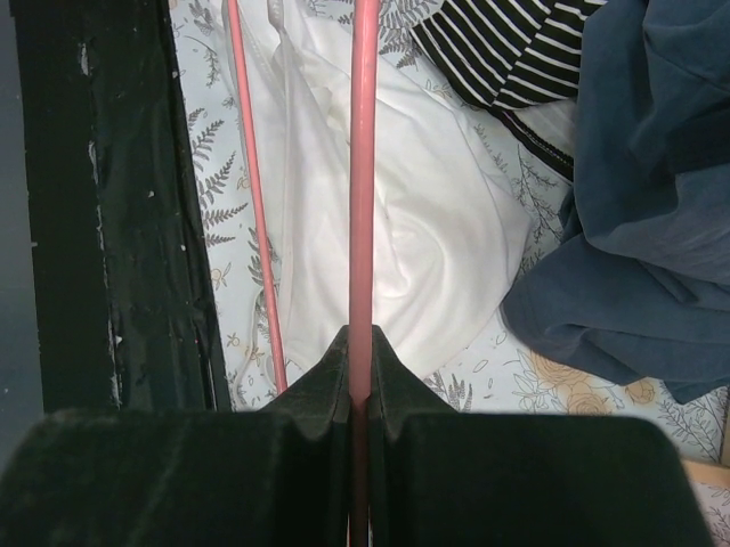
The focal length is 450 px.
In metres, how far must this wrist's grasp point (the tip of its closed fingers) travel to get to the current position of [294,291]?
0.169

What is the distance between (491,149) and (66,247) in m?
0.331

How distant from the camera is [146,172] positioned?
349 millimetres

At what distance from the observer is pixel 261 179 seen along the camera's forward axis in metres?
0.337

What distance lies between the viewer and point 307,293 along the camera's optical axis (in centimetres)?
31.0

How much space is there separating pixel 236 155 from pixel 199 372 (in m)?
0.165

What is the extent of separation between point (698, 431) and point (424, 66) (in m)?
0.328

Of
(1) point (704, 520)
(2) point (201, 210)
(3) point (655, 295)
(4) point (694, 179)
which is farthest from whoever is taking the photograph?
(2) point (201, 210)

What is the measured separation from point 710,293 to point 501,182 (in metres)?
0.144

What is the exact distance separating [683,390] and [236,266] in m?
0.321

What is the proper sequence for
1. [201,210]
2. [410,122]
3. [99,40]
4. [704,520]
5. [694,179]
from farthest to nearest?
[99,40], [201,210], [410,122], [694,179], [704,520]

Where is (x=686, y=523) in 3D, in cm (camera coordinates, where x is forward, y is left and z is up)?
(2.9, -2.1, -1.6)

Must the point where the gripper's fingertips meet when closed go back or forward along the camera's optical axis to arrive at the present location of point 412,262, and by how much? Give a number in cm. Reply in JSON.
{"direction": "forward", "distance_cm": 17.1}

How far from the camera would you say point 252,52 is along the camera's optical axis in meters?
0.342

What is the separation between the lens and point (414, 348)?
30.9 cm

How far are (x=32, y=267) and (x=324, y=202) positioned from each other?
0.230 metres

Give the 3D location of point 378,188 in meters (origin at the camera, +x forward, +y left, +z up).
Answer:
(0.328, -0.009, 0.066)

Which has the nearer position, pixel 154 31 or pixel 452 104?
pixel 452 104

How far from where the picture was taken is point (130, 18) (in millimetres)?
372

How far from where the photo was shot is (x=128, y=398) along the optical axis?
0.320 meters

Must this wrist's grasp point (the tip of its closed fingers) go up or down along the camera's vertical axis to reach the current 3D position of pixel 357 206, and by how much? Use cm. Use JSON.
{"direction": "up", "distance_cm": 3.2}

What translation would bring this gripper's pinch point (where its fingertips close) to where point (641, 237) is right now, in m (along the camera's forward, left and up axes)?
(0.044, -0.122, 0.037)

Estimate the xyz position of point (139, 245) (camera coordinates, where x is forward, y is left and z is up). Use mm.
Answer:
(339, 172, 25)

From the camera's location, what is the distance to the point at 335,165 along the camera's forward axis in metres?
0.318

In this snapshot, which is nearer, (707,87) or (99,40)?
(707,87)

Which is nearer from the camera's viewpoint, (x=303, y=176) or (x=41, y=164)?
(x=303, y=176)

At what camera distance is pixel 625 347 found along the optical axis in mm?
283
